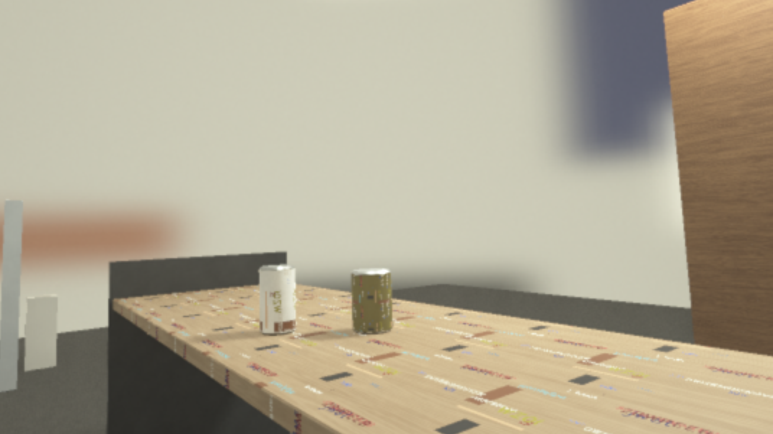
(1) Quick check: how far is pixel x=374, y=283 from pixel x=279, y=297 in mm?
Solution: 176
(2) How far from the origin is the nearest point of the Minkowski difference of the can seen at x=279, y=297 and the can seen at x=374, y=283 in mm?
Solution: 107
